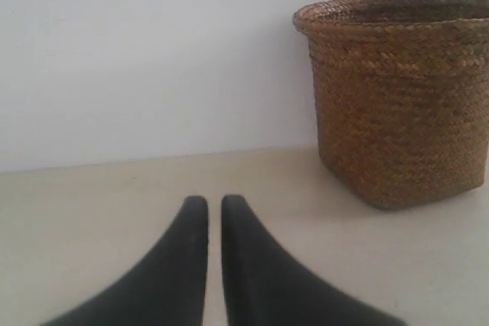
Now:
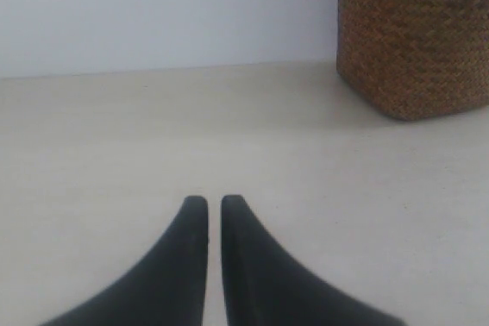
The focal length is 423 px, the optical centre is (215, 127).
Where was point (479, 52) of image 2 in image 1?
[449, 145]
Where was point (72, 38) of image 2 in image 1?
[62, 135]
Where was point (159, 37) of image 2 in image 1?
[147, 131]
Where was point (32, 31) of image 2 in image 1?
[22, 130]
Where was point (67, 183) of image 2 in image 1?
[54, 292]
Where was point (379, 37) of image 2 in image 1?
[356, 132]
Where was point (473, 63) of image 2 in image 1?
[446, 155]
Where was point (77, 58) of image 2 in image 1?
[66, 153]
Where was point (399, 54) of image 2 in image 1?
[376, 148]
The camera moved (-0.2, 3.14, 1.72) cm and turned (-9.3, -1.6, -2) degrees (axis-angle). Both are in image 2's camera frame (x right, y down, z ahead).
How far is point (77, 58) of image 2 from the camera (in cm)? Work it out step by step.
Same point in image 1: (66, 153)
Lens distortion: small
Without the rotation = (66, 153) rotated by (9.3, 1.6, 2) degrees = (79, 79)
Shift in y = 79 - 58 = 21 px
Pixels from centre = 79 - 127 = -48 px
Depth = (focal length · move down - pixels from centre · move ahead) / shift = (423 · 3.14 - (-48) · 1.72) / 21 = (1328.22 - (-82.56)) / 21 = 1410.78 / 21 = 67.2 cm
